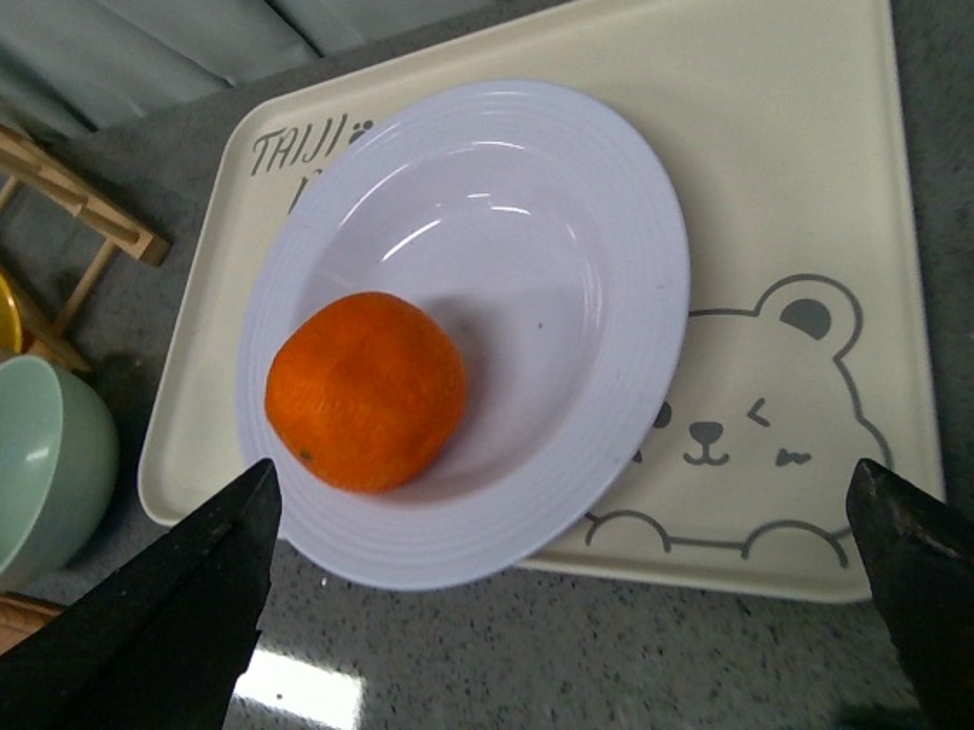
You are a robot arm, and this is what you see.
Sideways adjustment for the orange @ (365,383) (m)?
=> 0.053 to the left
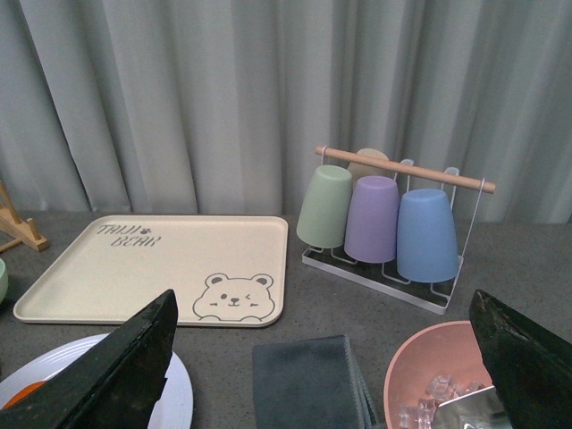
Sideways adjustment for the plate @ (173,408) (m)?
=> 0.120 to the left
